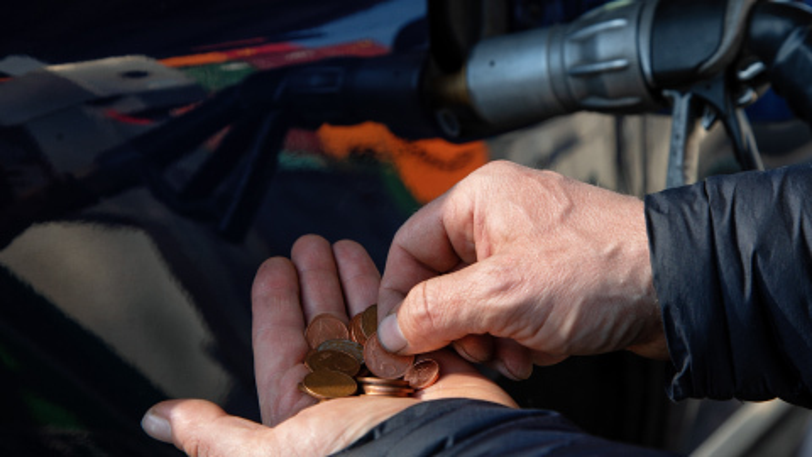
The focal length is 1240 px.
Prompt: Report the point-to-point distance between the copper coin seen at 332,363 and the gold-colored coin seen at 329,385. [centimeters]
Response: 2.1

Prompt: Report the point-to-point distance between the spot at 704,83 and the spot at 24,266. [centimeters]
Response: 33.0

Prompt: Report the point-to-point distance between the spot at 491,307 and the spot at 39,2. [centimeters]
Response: 19.7

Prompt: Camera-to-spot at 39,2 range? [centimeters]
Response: 45.2

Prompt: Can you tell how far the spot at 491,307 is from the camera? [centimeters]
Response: 44.4

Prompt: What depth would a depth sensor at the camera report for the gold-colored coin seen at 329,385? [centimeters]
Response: 46.2

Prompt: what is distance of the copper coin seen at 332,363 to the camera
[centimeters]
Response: 48.3

